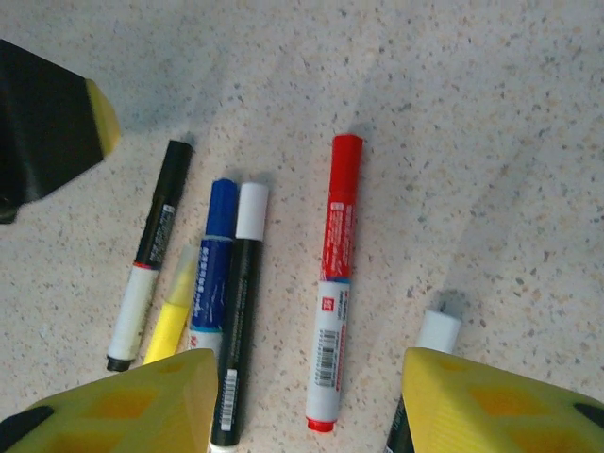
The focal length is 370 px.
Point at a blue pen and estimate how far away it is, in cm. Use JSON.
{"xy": [212, 266], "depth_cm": 20.0}
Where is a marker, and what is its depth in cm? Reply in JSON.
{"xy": [125, 344], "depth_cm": 21.8}
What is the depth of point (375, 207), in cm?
19.2
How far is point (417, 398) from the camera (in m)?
0.08
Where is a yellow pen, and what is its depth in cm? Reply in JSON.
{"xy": [173, 318], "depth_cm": 21.1}
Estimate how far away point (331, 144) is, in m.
0.21
